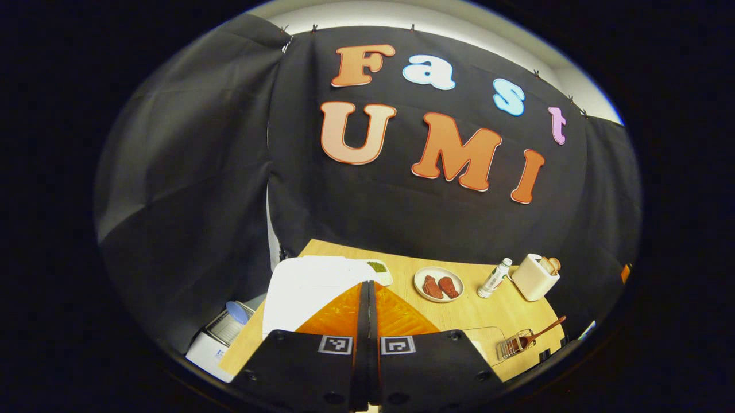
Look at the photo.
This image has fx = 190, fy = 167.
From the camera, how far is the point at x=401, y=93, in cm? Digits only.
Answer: 62.4
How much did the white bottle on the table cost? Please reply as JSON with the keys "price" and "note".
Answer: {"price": null, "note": "The photo doesn't show what the bottle cost."}
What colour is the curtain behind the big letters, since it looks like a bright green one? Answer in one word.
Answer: Black
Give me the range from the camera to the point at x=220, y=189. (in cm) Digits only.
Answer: 55.9
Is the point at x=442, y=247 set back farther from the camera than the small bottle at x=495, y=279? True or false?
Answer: True.
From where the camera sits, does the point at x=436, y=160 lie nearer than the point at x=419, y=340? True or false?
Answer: False.
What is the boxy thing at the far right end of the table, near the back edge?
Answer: It looks like a cream-coloured toaster with bread sticking out of the top.
